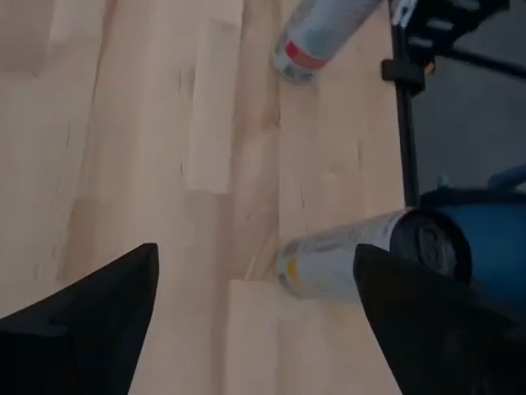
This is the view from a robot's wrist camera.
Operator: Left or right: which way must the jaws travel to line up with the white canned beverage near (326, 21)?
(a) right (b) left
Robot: a
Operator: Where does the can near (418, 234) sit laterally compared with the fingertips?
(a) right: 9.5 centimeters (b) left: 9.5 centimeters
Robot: a
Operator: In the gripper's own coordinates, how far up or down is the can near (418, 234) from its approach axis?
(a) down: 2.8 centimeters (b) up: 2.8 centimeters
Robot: a
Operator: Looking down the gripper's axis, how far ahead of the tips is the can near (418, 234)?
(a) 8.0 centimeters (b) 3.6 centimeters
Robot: a
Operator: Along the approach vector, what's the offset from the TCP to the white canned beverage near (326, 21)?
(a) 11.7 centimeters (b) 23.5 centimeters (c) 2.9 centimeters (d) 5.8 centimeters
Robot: b
